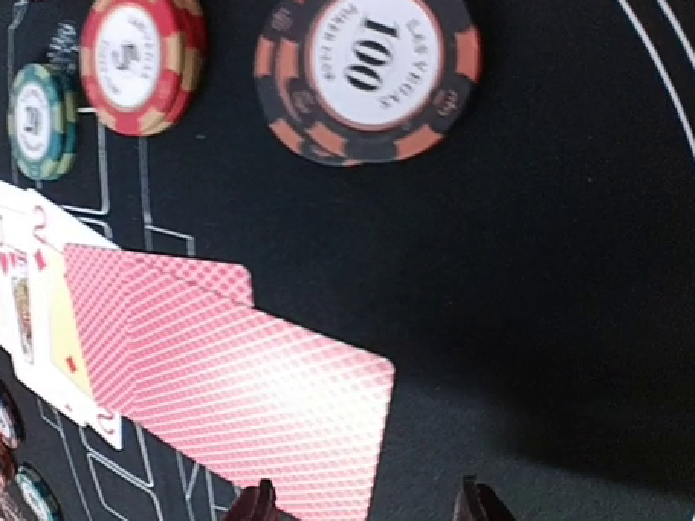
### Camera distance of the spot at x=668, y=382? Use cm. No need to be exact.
8 cm

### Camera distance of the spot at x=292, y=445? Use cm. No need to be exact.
13 cm

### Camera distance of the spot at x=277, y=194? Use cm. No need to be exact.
12 cm

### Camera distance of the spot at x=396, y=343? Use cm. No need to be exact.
11 cm

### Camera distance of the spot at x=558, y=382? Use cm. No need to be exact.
9 cm

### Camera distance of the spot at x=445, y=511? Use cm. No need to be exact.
12 cm

